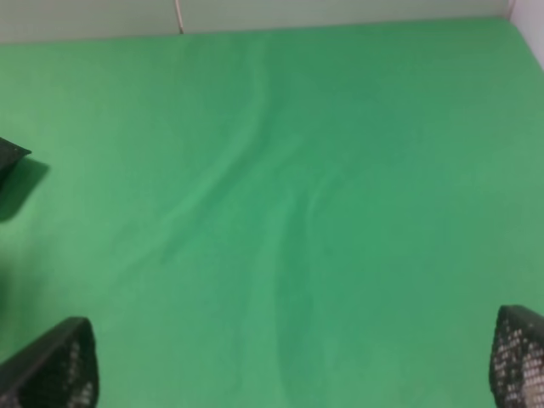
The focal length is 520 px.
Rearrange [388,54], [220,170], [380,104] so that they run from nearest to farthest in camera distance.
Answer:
[220,170] < [380,104] < [388,54]

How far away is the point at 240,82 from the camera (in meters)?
0.60

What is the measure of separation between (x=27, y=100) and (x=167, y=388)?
0.38 metres

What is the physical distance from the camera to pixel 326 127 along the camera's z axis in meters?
0.54

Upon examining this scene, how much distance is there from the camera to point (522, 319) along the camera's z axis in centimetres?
10.0

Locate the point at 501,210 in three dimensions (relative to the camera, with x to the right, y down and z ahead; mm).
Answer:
(204, 4, 468)

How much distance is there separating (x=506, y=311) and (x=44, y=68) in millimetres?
629

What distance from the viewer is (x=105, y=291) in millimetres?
422

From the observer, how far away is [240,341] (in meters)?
0.39

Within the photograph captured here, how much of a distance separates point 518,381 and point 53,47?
67.2cm

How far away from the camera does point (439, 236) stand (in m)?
0.45

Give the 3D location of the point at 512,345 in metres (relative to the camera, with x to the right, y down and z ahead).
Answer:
(0.047, 0.028, 0.104)

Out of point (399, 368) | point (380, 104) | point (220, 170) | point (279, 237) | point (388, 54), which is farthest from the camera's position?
point (388, 54)

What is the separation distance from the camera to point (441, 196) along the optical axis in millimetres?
480

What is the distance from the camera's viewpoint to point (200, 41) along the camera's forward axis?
65.1 centimetres

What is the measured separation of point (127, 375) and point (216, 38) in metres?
0.43

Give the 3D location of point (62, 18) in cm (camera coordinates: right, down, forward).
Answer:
(-25.5, -22.6, 63.1)

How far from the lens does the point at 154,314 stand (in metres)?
0.41

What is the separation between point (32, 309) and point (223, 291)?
15.0 centimetres

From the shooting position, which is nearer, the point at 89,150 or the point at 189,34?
the point at 89,150

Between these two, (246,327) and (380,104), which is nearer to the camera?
(246,327)

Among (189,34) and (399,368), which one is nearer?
(399,368)
